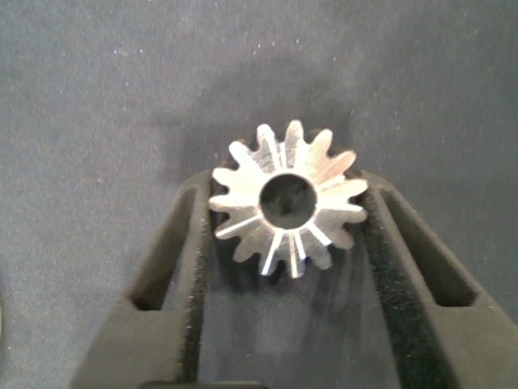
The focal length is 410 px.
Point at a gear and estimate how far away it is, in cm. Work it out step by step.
Location: (286, 204)
Edges: (285, 260), (291, 123)
Size in the image = sqrt((291 - 285)^2 + (260 - 123)^2) = 137 px
Actual size ≈ 3.8 cm
Distance = focal length * actual size / size in the image = 410 * 3.8 / 137 = 11.4 cm
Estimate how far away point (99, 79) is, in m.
0.131
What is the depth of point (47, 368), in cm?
15.0
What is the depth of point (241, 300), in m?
0.142
